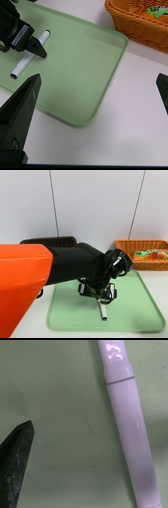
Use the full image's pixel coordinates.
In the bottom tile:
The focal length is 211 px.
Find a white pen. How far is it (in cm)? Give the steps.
Position in the image: (132, 438)
Endpoints: (119, 434), (145, 428)
Size in the image = sqrt((145 - 119)^2 + (434 - 428)^2) = 27 px
Real size ≈ 1.5 cm
Depth = focal length * real size / size in the image = 211 * 1.5 / 27 = 11.7 cm
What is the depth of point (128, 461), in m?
0.125
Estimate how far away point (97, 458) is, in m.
0.137
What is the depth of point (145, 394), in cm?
12.7
